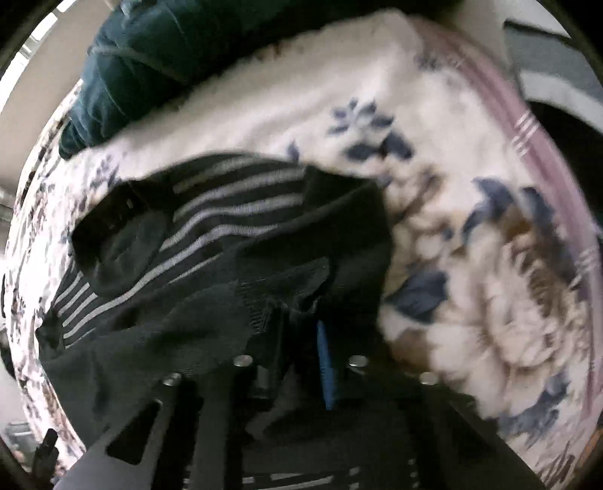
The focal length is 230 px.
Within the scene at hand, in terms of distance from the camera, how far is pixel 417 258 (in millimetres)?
162

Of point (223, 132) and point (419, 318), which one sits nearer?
point (419, 318)

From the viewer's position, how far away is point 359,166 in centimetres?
18.0

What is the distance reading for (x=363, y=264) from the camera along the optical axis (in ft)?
0.463

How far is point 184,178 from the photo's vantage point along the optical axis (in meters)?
0.178

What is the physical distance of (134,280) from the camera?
0.566 ft

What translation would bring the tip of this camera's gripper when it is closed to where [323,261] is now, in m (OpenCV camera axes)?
(0.012, -0.033, 0.013)

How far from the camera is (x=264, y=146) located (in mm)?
192

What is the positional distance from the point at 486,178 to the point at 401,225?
0.395 feet

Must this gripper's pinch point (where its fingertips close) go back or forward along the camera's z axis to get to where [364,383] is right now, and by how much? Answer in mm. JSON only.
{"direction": "back", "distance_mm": 70}

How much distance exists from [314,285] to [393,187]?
109 millimetres

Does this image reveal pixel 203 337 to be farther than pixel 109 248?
No

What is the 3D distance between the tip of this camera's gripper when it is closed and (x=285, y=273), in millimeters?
32

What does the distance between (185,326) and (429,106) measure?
0.314 m

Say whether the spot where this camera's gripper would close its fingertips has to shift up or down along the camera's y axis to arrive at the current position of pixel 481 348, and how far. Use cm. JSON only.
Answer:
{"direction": "down", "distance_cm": 4.3}

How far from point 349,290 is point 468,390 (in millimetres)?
148

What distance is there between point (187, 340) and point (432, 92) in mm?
350

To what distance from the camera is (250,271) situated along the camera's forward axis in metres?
0.148

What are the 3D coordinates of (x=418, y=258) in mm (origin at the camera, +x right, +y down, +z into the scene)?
(90, 1, 162)

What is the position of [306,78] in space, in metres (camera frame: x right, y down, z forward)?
(0.005, -0.199, 0.201)

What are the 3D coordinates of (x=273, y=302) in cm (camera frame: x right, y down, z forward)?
(-1.7, 2.8, 13.7)

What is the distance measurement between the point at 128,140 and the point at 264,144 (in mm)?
214

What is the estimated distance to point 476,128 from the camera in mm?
178

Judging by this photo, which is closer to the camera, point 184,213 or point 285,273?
point 285,273

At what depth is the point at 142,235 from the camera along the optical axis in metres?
0.178
